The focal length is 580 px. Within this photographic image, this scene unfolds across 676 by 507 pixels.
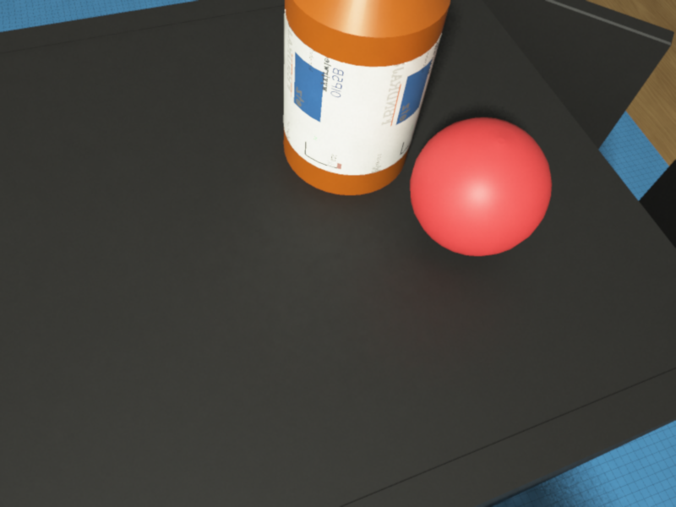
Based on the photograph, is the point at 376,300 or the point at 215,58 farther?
the point at 215,58

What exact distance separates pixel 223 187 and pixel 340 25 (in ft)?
0.33

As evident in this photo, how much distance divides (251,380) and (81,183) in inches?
4.76

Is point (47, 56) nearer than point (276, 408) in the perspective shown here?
No

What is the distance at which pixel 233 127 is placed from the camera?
0.28 metres

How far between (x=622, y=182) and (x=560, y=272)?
6.8 cm

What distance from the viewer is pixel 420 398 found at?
0.728 feet

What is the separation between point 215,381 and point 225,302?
33 mm

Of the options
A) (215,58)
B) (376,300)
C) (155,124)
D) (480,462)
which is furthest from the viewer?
(215,58)

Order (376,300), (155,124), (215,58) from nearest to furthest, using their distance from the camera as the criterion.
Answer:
(376,300) → (155,124) → (215,58)

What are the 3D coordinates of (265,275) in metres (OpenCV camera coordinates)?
(-0.030, 0.009, 0.244)

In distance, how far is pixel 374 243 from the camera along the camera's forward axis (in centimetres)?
25.7

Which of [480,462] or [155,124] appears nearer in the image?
[480,462]

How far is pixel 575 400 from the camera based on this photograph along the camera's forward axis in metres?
0.23

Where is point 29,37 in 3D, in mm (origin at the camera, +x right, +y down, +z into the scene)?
(-161, -113, 304)

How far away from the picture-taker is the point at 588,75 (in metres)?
0.39

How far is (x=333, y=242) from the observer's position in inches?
10.04

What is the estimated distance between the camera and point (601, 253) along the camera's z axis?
0.27 meters

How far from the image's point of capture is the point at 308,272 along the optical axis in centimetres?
24.6

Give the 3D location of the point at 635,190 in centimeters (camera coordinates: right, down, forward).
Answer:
(39.2, -8.3, 76.5)

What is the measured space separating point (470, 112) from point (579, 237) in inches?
3.41

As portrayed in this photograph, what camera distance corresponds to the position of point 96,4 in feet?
2.83

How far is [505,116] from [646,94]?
6.147 feet
